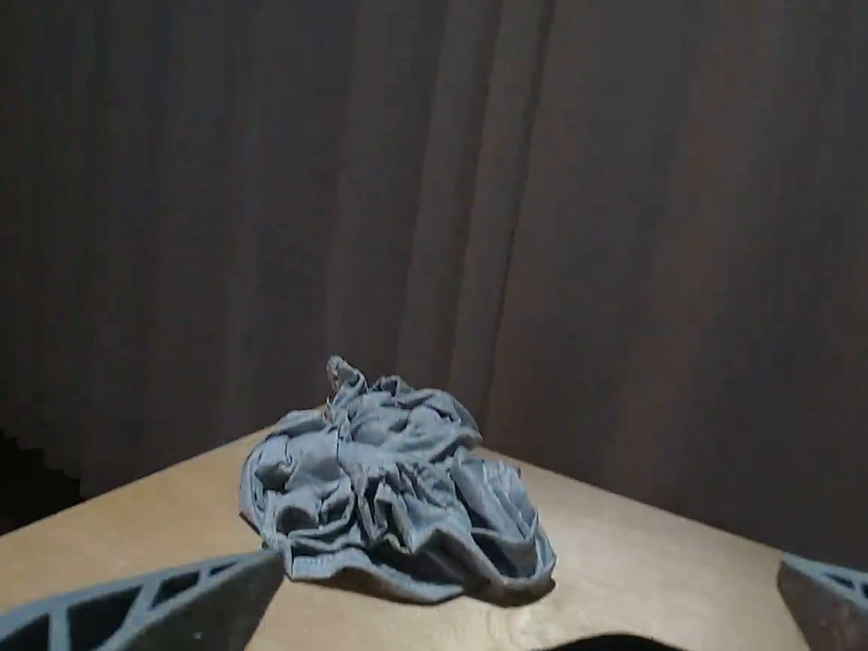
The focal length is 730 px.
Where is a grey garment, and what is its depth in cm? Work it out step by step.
Location: (371, 488)
Opposite edges: (249, 454), (534, 508)
Size in pixels = √((534 - 249)² + (508 - 454)²) = 290 px
True size ≈ 17.9 cm
Depth = focal length · true size / size in pixels = 730 · 17.9 / 290 = 45.1 cm
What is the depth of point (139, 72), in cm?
141.5
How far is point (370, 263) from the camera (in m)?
1.266
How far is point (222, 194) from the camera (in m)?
1.371
